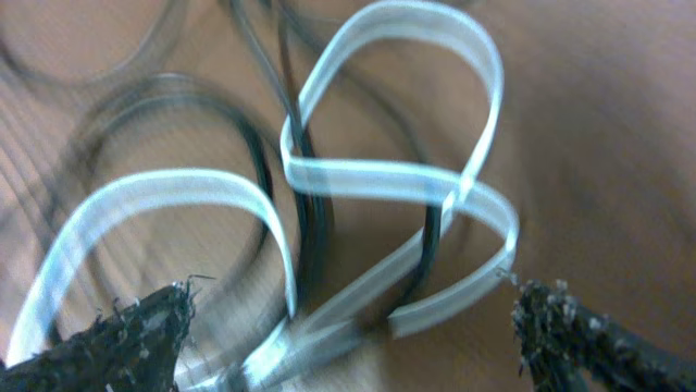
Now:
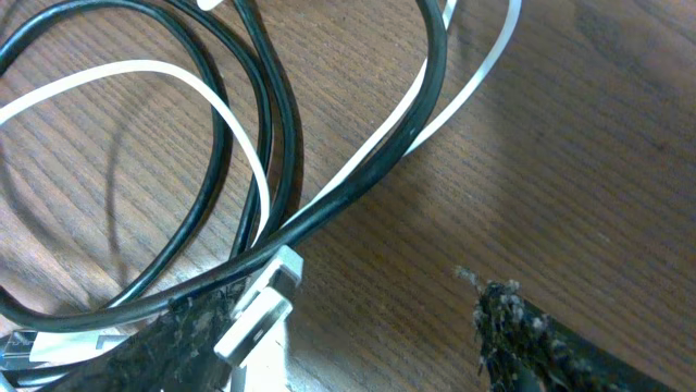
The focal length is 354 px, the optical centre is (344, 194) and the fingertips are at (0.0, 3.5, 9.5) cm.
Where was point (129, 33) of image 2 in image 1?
[195, 142]
